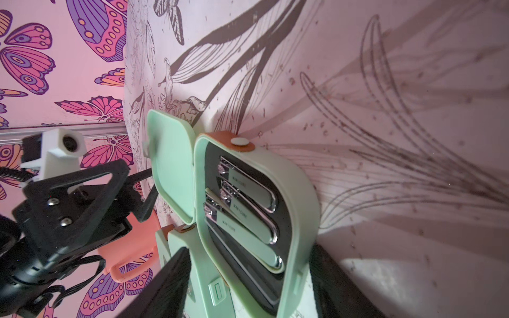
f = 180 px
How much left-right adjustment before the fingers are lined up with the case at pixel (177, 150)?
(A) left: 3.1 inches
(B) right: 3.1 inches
(A)
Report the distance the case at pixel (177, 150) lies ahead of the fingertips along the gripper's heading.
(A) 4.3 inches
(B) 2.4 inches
(A)
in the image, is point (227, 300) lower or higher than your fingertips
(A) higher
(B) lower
(B)
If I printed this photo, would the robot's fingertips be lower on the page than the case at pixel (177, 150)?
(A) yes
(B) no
(A)
